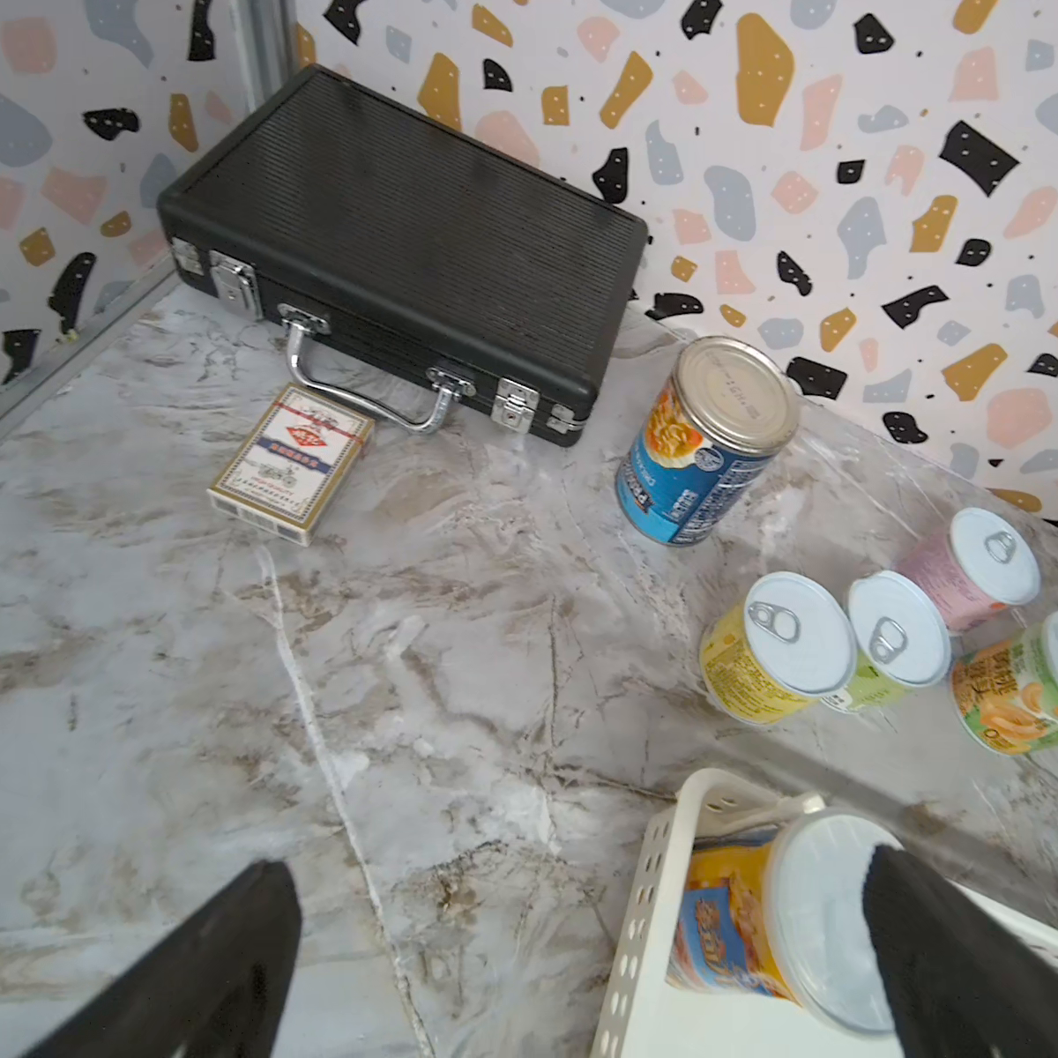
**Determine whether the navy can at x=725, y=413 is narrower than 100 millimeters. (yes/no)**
Yes

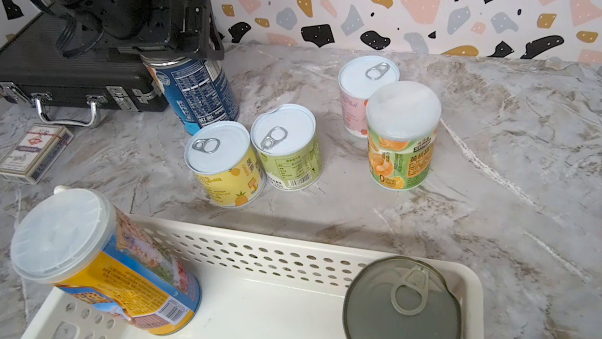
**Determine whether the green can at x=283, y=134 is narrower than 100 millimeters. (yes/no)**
Yes

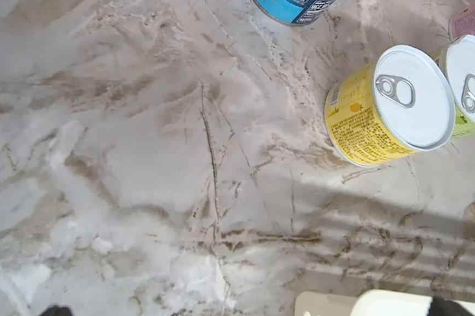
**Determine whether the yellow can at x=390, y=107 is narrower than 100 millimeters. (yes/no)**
Yes

